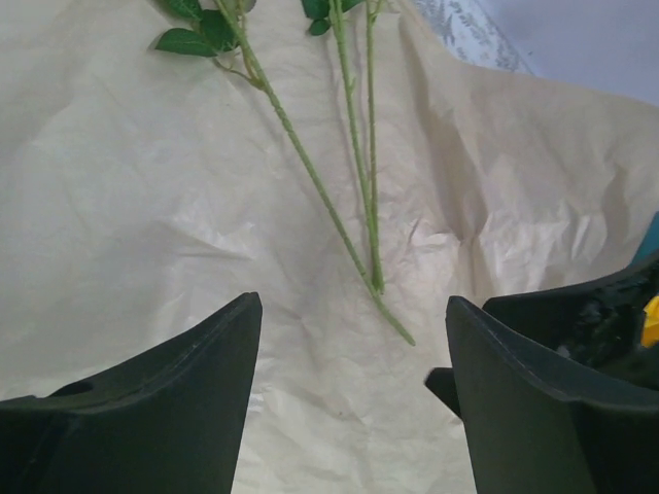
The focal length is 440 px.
### Find the depth of the spot at pixel 69,224.
1: 24.1 cm
2: 69.1 cm
3: 40.8 cm
1: 24.1 cm

### Find the depth of the spot at pixel 637,195.
1: 13.1 cm
2: 38.4 cm
3: 22.4 cm
2: 38.4 cm

### Find the depth of the spot at pixel 154,384.
1: 5.1 cm
2: 2.1 cm
3: 3.2 cm
4: 8.0 cm
4: 8.0 cm

### Find the depth of the spot at pixel 489,31.
1: 63.5 cm
2: 96.0 cm
3: 27.8 cm
4: 42.0 cm
1: 63.5 cm

### Find the depth of the spot at pixel 413,427.
1: 62.9 cm
2: 38.3 cm
3: 103.2 cm
2: 38.3 cm

### Find the depth of the spot at pixel 318,37.
1: 39.1 cm
2: 414.7 cm
3: 85.9 cm
4: 188.8 cm
1: 39.1 cm

### If I drew a straight line from the spot at pixel 154,384 to the spot at pixel 69,224, how long would it be?
1: 4.3 cm
2: 19.6 cm
3: 9.2 cm
2: 19.6 cm

